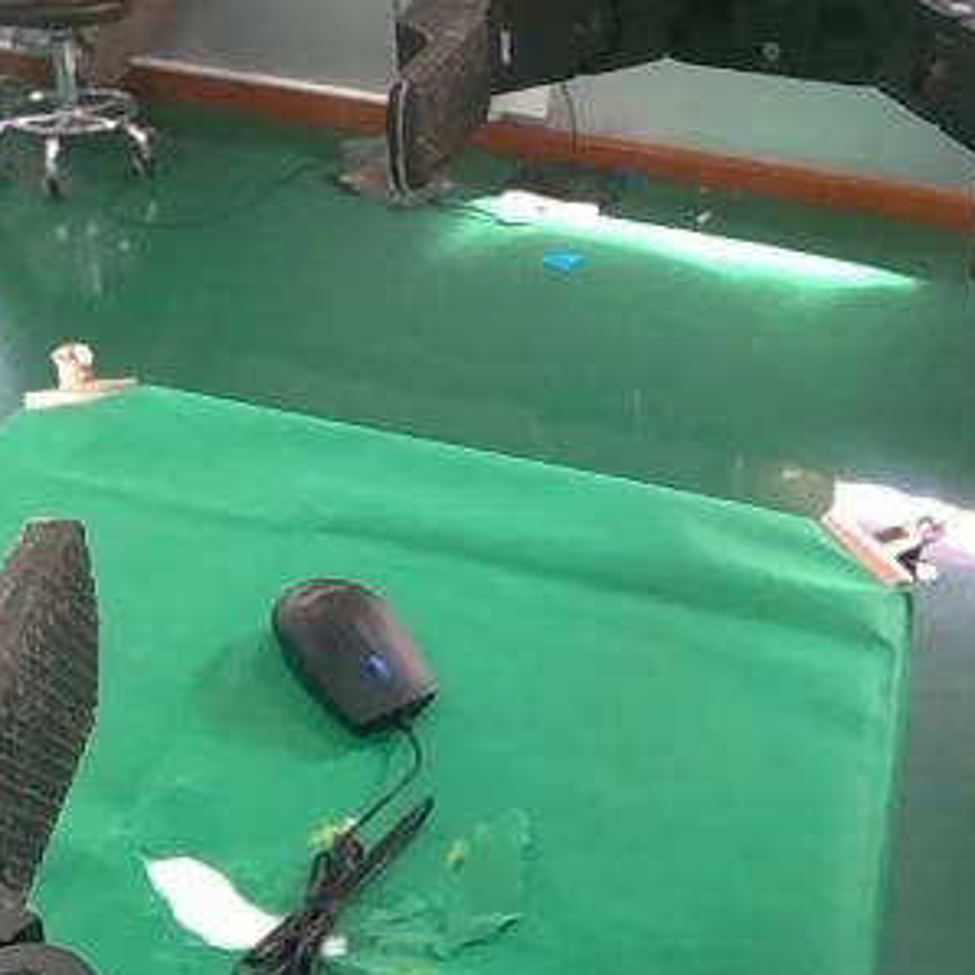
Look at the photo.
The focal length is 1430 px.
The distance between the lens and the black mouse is 732 mm.
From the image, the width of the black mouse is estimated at 60 mm.
